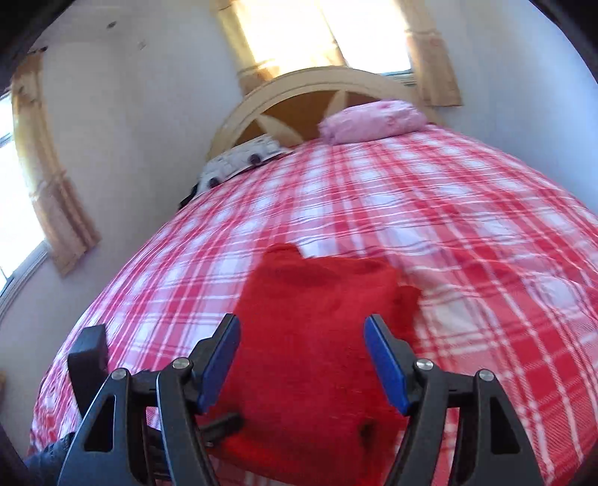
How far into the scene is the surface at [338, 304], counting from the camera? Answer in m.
Somewhere near 0.225 m.
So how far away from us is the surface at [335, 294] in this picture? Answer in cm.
It's roughly 24.0 cm from the lens.
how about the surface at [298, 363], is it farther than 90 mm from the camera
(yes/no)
yes
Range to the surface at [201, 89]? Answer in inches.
Roughly 52.7 in.
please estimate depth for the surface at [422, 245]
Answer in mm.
Estimated at 300 mm.
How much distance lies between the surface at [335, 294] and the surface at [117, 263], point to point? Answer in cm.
Approximately 171.6 cm.
